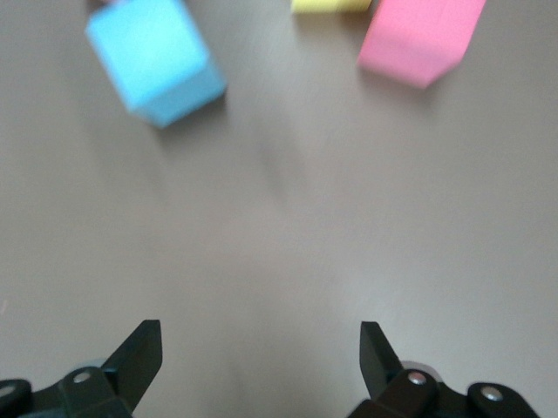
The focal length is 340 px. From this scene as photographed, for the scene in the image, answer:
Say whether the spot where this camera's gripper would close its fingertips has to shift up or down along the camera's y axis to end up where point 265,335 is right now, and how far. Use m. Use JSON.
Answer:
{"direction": "down", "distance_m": 0.045}

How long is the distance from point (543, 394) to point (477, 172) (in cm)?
20.4

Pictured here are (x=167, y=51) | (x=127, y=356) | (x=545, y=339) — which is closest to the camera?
(x=127, y=356)

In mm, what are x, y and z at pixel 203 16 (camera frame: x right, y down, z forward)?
(-62, -157, 267)

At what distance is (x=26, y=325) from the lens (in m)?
0.30

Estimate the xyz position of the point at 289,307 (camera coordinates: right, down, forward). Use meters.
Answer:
(0.006, 0.082, 0.290)

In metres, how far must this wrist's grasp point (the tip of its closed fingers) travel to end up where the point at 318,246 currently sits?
0.13

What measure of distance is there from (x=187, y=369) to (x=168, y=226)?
12.9cm

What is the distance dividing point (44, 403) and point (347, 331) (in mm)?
234

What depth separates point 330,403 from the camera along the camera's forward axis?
298mm

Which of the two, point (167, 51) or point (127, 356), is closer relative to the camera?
point (127, 356)

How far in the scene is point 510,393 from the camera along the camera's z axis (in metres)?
0.10

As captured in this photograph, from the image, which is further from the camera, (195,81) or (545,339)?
(545,339)

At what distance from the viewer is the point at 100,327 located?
0.971 ft

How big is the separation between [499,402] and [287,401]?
0.24 meters

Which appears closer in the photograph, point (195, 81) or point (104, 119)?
point (195, 81)

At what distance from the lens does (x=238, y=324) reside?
29.2cm

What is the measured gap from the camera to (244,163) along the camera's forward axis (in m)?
0.28

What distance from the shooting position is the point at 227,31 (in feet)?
0.88

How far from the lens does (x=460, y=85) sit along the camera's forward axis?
268 millimetres

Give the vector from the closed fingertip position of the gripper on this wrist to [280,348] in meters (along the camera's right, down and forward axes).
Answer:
(0.009, 0.056, 0.129)

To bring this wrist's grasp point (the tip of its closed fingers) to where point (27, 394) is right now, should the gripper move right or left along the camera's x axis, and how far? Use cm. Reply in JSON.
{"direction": "left", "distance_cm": 6.4}

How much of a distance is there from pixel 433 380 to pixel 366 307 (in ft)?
0.62

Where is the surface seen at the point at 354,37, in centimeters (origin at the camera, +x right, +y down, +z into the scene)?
(5.8, -13.9, 26.6)

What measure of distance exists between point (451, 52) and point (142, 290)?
0.29 metres

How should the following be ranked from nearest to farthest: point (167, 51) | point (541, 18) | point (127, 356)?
point (127, 356)
point (167, 51)
point (541, 18)

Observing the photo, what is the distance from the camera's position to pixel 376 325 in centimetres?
14.3
